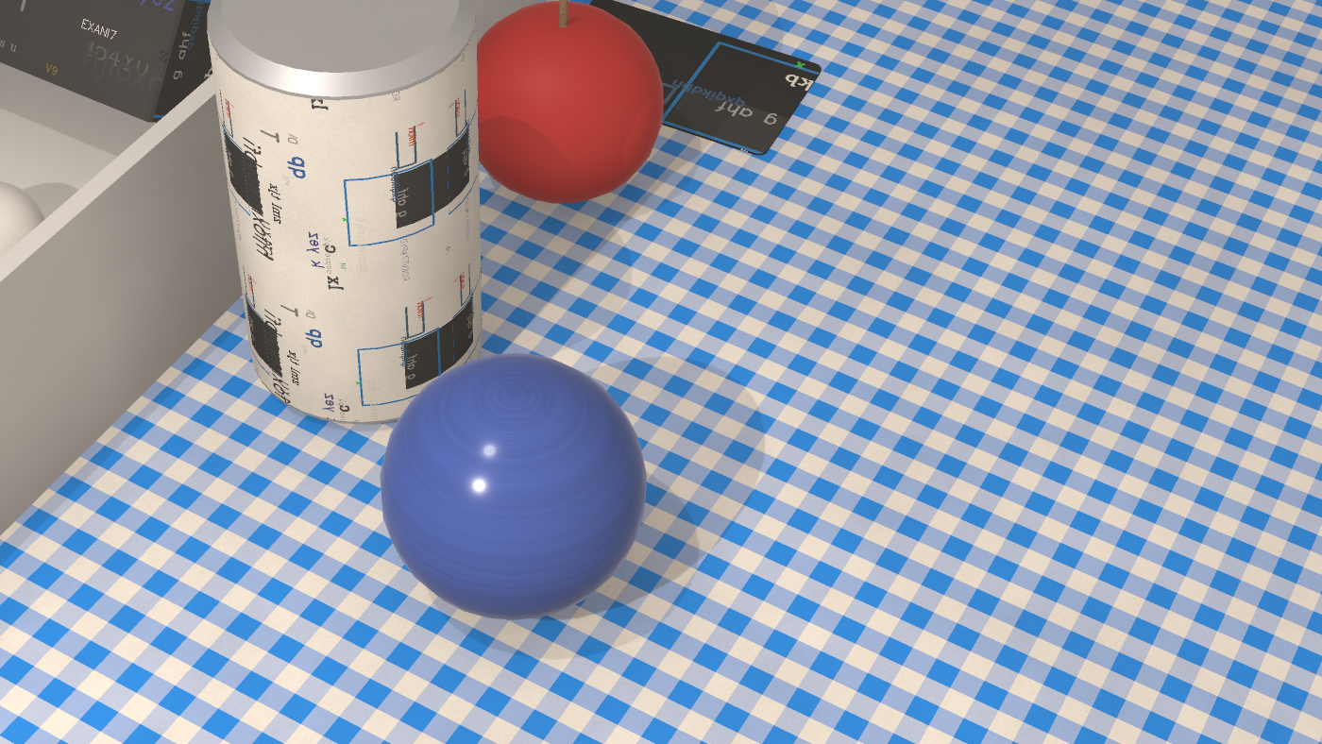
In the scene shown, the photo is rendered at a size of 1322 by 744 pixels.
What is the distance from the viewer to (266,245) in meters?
0.53

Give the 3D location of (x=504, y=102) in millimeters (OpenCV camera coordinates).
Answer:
(-46, -79, 601)

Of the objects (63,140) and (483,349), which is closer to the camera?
(483,349)

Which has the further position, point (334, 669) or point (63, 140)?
point (63, 140)

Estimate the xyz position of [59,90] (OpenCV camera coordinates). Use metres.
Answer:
(-0.195, -0.091, 0.661)

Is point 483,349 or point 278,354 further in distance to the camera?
point 483,349

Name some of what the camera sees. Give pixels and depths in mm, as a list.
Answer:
- can (352,194): 505 mm

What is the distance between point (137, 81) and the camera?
596 mm

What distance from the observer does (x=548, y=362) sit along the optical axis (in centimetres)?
50.4

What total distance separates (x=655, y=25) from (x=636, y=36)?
0.09 metres

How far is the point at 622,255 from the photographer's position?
2.046 feet

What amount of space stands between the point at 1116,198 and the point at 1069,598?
168 mm

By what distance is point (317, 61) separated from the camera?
0.48m

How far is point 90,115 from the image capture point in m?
0.65

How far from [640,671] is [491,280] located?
149 mm

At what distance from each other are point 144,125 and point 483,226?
11.7 centimetres

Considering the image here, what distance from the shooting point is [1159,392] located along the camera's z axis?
0.59 m

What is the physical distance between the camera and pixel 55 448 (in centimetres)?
54.3
